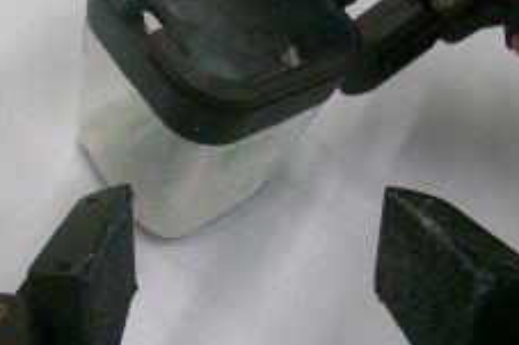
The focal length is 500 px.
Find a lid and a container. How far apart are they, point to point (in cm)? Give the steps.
Lid: at (227, 10), depth: about 15.8 cm
Container: at (222, 42), depth: about 14.9 cm
Difference across the image: about 1.3 cm
Depth difference = 15.8 - 14.9 = 0.9 cm
Distance = sqrt(difference across the image^2 + depth difference^2) = sqrt(1.3^2 + 0.9^2) = 1.6 cm
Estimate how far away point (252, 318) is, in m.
0.20
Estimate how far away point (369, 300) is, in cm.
21.5
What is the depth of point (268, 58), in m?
0.15
